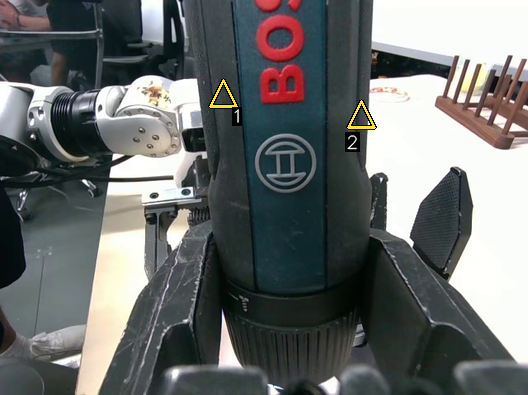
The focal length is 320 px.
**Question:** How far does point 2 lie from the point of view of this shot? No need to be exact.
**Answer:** 7 centimetres.

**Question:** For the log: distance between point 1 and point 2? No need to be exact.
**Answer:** 3 centimetres.

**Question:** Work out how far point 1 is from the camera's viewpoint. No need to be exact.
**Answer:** 6 centimetres.

